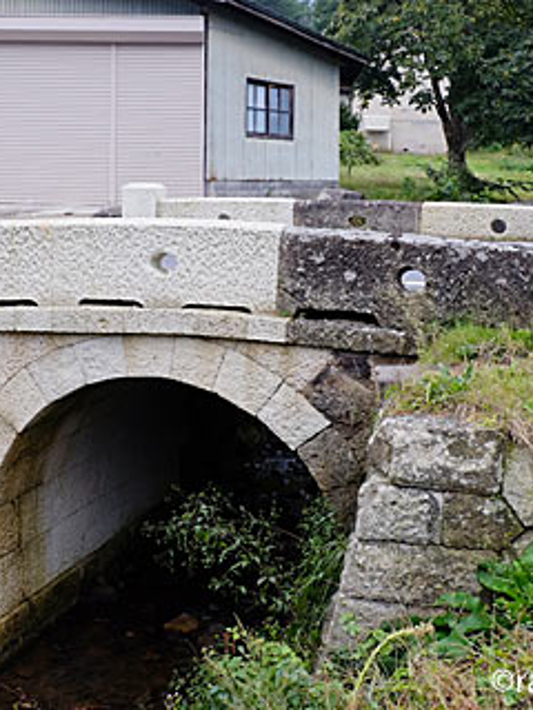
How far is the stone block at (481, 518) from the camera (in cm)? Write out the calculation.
Edge pixels: (439, 524), (524, 529)
Real size: about 39.3 cm
Apparent size = sqrt((524 - 439)^2 + (529 - 524)^2) = 85 px
Focal length: about 1060 px
Depth = focal length * real size / apparent size = 1060 * 39.3 / 85 = 490.1 cm
